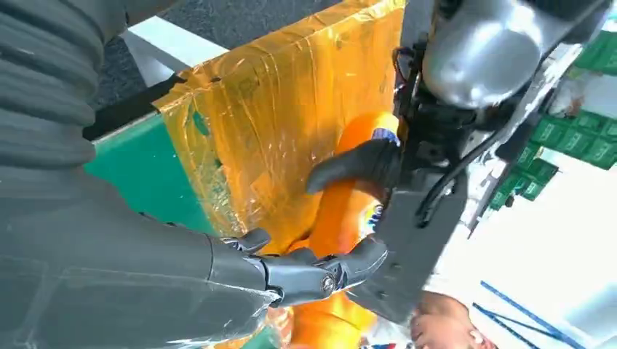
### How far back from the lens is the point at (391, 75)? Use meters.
Approx. 0.462 m.

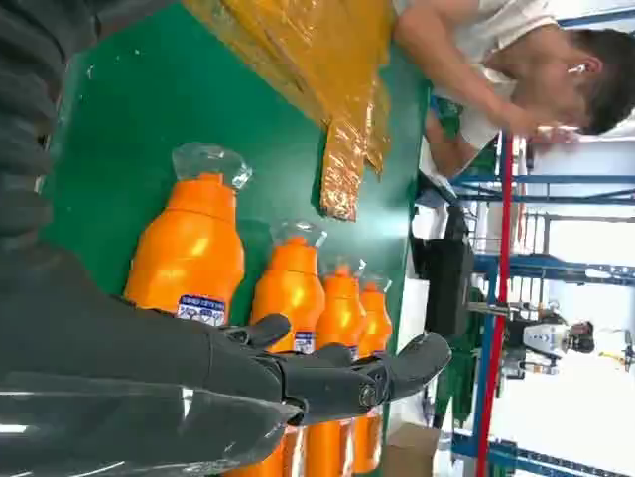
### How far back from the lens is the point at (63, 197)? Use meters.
Approx. 0.279 m.

